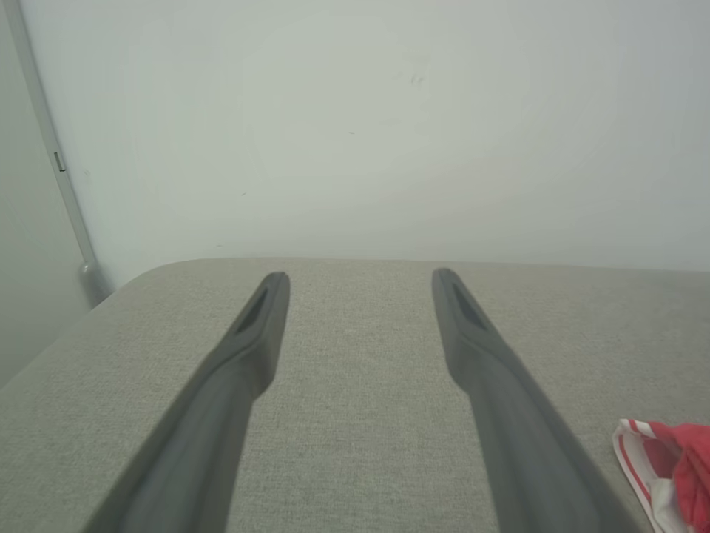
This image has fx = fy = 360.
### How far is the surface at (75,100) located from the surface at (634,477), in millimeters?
Around 912 millimeters.

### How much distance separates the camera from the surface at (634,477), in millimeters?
Around 226 millimeters.

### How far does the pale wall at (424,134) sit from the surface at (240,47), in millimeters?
Around 336 millimeters.

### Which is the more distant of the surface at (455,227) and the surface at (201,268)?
The surface at (455,227).

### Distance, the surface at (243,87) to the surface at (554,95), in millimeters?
Around 530 millimeters.

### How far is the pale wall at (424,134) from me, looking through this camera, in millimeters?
Around 626 millimeters.

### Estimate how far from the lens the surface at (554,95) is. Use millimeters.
Around 583 millimeters.

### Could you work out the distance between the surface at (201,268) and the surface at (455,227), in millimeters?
Around 454 millimeters.

